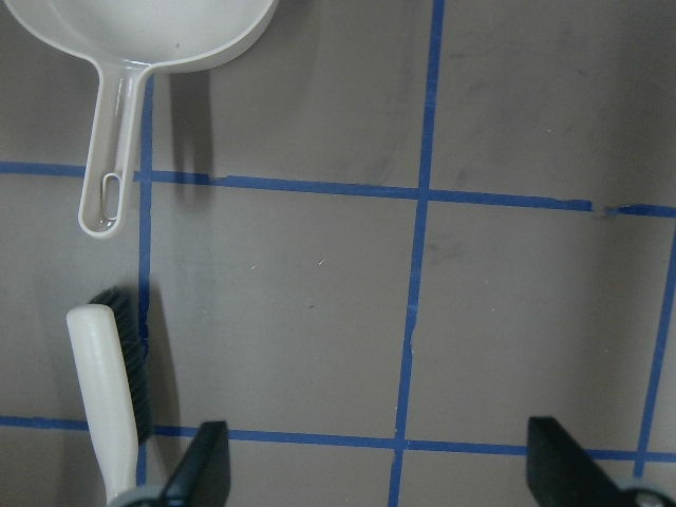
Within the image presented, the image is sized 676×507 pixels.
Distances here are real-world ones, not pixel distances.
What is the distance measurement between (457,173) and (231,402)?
0.30 m

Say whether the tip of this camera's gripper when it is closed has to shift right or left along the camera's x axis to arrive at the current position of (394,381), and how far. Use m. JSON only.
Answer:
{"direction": "right", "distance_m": 0.036}

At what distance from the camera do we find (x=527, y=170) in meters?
0.43

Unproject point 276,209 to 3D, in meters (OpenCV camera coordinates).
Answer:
(-0.060, -0.036, 0.432)

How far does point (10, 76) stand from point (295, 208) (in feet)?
0.88

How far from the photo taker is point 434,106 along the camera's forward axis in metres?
0.42

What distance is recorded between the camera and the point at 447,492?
0.47m

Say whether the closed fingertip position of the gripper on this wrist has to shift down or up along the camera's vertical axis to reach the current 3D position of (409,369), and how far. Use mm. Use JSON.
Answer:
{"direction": "down", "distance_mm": 51}

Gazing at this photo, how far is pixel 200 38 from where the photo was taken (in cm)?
41.0

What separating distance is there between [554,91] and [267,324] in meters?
0.33

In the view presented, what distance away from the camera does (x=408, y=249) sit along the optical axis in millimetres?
439

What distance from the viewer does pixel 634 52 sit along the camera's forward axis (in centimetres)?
41.6

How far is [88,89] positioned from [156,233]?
13.5 centimetres

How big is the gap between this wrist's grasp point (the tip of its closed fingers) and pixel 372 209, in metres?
0.29

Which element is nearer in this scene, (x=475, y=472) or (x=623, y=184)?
(x=623, y=184)

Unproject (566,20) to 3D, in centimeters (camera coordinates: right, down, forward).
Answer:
(18.8, -19.5, 41.2)

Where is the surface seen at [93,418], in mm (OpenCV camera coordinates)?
(-204, 137, 395)

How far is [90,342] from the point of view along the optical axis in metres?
0.39

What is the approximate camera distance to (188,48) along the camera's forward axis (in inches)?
16.19

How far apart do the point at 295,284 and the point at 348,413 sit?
134mm

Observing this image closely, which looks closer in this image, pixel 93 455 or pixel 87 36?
pixel 87 36

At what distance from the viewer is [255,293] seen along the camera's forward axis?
443mm

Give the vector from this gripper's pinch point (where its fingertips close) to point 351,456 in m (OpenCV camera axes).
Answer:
(-0.004, 0.139, 0.309)

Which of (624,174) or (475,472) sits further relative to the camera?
(475,472)

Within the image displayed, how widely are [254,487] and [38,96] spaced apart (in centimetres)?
40.5
